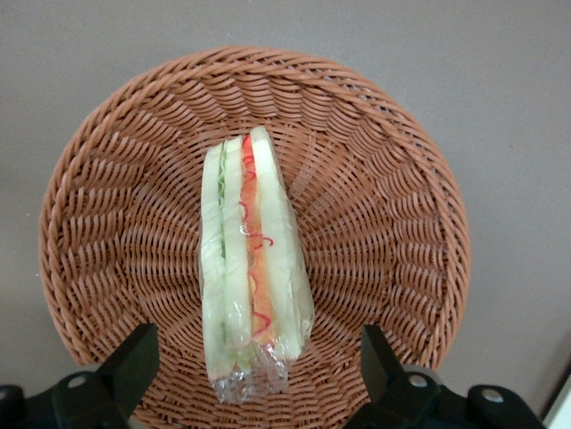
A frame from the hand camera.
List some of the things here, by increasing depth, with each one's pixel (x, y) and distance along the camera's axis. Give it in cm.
wrapped sandwich: [258, 312], 16.9 cm
brown wicker basket: [380, 210], 26.7 cm

